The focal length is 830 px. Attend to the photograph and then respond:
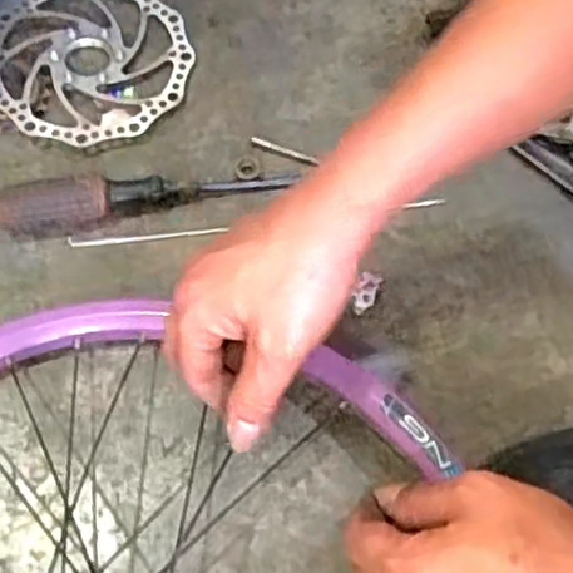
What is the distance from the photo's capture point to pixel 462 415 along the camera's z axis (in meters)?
0.516

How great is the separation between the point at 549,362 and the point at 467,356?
0.162 feet

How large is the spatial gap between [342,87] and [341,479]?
11.07 inches

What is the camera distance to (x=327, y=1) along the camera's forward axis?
0.627 meters

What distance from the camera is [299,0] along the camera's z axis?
0.628 meters

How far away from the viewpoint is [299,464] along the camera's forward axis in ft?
1.643

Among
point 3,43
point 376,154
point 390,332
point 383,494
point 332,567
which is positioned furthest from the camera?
point 3,43

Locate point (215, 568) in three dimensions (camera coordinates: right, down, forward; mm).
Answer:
(-42, 159, 483)

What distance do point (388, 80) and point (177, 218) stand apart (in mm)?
189

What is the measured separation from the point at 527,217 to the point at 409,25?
6.92 inches

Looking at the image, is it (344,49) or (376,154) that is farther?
(344,49)

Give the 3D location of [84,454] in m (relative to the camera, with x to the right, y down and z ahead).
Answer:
(-0.122, 0.101, 0.501)

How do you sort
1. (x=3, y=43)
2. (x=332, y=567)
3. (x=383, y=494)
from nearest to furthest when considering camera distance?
(x=383, y=494) → (x=332, y=567) → (x=3, y=43)

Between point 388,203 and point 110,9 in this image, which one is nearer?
point 388,203

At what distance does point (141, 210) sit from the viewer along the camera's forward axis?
558 mm

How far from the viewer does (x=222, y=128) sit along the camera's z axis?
1.927 feet

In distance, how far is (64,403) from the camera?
51.3 cm

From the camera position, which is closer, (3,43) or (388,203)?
(388,203)

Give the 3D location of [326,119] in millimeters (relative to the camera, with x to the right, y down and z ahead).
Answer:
(28, -121, 600)

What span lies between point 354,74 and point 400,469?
0.286 m

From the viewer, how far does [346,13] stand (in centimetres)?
62.5

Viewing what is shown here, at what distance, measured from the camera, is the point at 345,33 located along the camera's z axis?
623mm

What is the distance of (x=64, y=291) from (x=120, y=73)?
0.551 feet
